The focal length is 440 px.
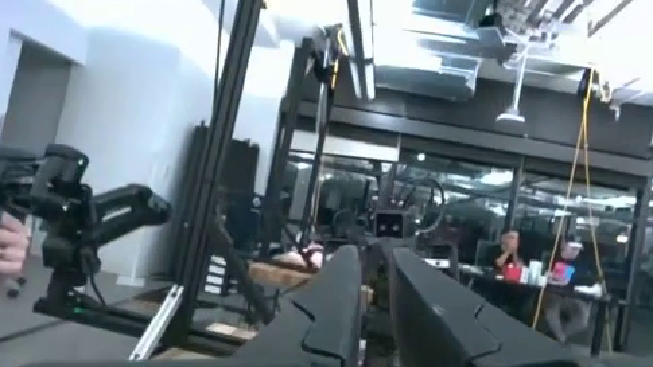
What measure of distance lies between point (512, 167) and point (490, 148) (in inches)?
11.99

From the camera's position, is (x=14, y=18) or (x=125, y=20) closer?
(x=14, y=18)

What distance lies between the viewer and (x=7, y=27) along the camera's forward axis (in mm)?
3609

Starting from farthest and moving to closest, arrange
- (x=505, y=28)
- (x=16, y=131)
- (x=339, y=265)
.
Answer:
1. (x=16, y=131)
2. (x=505, y=28)
3. (x=339, y=265)

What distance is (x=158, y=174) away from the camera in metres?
4.02

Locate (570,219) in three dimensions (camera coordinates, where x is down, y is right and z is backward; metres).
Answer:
(0.383, 2.572, -4.513)

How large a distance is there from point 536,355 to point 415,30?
12.507 ft

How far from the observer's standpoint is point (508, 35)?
3495 mm

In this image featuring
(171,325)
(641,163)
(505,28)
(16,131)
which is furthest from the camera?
(641,163)

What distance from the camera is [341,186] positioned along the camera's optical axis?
172.05 inches

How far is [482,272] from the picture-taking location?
167.51 inches

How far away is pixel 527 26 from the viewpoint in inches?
137.85

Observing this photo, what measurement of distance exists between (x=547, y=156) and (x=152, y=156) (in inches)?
155.96

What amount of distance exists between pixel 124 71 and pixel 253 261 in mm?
3045

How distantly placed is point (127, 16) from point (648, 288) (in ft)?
19.01

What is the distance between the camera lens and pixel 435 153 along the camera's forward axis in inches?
187.61

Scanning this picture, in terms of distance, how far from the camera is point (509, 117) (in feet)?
14.96

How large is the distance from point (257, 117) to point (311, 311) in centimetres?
432.7

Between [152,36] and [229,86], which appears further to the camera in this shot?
[152,36]

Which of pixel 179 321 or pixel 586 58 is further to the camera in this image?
pixel 586 58

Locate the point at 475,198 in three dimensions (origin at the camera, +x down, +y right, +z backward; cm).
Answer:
(15.8, 160.0, -463.7)

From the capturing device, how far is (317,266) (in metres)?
1.93

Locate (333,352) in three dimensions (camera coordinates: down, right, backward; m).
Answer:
(0.024, 0.001, -0.061)
